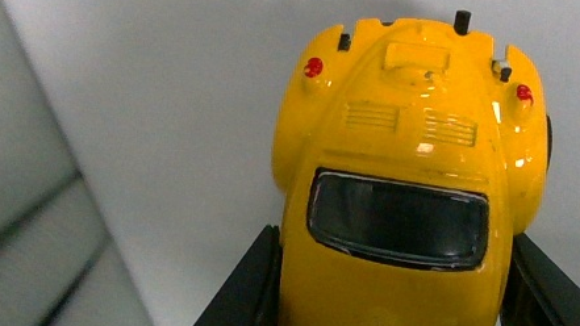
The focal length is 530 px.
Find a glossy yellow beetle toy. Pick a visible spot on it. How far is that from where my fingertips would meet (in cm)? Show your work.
Where the fingertips would meet: pixel (377, 230), depth ≈ 10.2 cm
Glossy yellow beetle toy: pixel (400, 191), depth ≈ 7.5 cm
Ahead = object depth − fingertip depth = 7.5 − 10.2 = -2.7 cm
Right of the fingertips ≈ 0.1 cm
Down from the fingertips ≈ -1.1 cm
Straight-line distance = √(ahead² + right² + down²) = √((-2.7)² + 0.1² + (-1.1)²) = 2.9 cm
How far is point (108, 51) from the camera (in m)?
0.143
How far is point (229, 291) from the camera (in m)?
0.075
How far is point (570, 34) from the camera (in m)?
0.108
